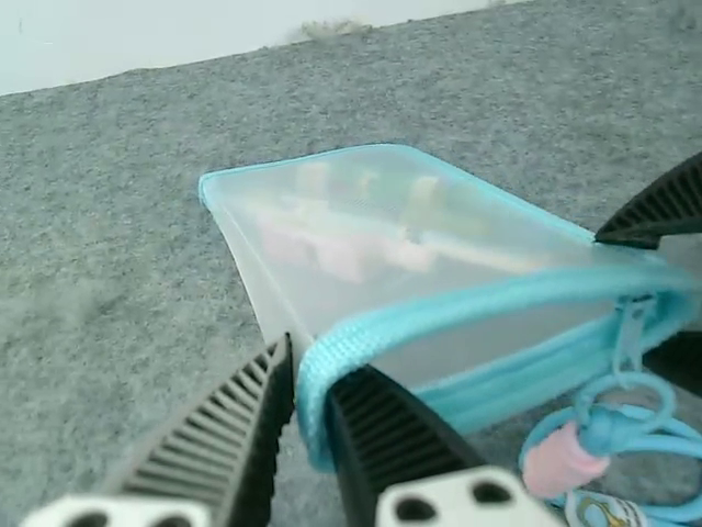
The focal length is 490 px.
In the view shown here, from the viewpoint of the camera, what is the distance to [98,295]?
25.5 centimetres

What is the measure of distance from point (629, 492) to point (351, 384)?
13.5 cm

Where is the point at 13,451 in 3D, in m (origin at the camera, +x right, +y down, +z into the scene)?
(-0.140, 0.078, 0.206)

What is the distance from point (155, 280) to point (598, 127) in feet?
0.91

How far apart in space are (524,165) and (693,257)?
0.327ft

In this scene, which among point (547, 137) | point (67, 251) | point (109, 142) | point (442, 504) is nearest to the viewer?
point (442, 504)

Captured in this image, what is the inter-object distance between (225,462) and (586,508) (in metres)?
0.15

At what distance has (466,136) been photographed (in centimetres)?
31.5

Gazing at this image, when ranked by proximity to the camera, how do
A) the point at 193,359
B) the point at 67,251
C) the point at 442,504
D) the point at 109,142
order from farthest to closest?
the point at 109,142 > the point at 67,251 > the point at 193,359 > the point at 442,504

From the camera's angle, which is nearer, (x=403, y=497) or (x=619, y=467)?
(x=403, y=497)

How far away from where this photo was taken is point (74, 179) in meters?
0.32

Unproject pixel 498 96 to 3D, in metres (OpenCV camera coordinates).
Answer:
(0.101, -0.114, 0.337)

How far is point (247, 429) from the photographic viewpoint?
0.09 meters

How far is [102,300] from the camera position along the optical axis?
0.25 m

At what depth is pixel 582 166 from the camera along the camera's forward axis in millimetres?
290

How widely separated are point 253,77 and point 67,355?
239 mm

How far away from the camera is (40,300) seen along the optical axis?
256 millimetres

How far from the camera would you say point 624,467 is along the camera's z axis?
0.18m

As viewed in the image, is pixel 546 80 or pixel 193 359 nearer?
pixel 193 359

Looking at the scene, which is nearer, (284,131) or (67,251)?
(67,251)

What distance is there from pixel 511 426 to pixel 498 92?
0.23 m

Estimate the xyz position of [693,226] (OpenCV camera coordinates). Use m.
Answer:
(0.099, -0.011, 0.143)

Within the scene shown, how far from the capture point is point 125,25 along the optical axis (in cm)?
36.7
